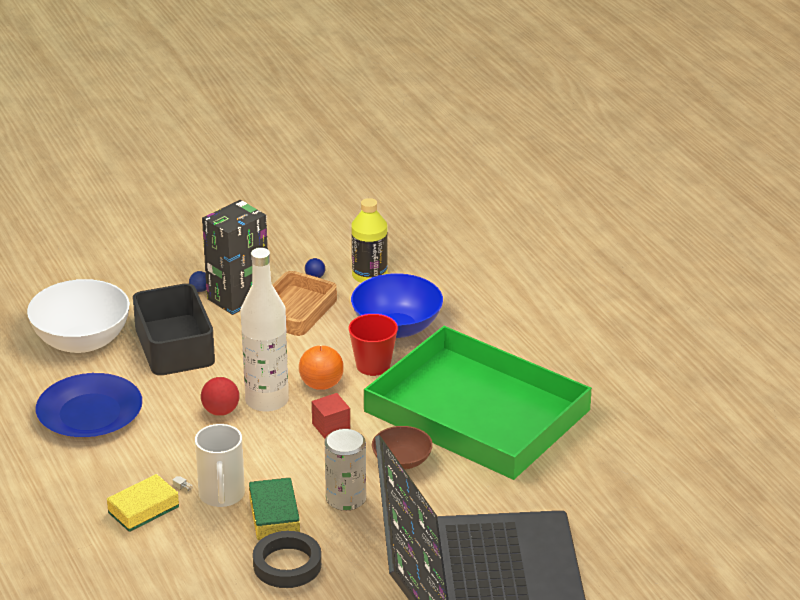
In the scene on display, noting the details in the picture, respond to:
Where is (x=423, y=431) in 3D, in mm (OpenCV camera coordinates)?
(39, 220, 3390)

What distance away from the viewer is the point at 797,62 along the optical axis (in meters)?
4.555

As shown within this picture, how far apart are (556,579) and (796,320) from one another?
866 millimetres

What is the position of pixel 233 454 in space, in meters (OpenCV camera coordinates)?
(-0.266, 0.247, 3.229)

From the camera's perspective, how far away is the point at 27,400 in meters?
3.512

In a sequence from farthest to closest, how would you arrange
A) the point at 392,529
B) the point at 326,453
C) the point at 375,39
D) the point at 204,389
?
1. the point at 375,39
2. the point at 204,389
3. the point at 326,453
4. the point at 392,529

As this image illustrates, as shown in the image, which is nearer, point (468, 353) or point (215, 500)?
point (215, 500)

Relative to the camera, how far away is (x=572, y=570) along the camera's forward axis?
10.284 feet

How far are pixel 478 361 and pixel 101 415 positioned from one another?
2.199 feet

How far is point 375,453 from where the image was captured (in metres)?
3.341

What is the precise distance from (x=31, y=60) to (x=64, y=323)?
1.067 metres

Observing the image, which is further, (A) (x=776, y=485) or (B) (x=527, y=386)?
(B) (x=527, y=386)

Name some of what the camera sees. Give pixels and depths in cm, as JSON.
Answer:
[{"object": "mug", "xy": [220, 465], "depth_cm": 321.2}, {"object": "box", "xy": [231, 252], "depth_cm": 365.3}]

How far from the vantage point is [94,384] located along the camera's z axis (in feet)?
11.587

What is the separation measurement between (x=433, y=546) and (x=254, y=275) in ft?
1.844

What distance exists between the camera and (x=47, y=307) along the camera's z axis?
12.069ft

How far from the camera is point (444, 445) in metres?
3.400

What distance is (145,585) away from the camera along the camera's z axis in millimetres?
3123
